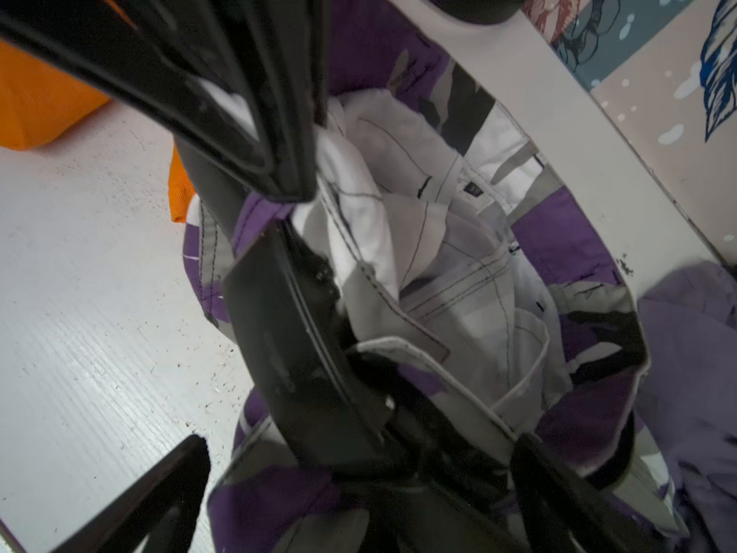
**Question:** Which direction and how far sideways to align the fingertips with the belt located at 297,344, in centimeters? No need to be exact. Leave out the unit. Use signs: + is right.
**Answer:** -2

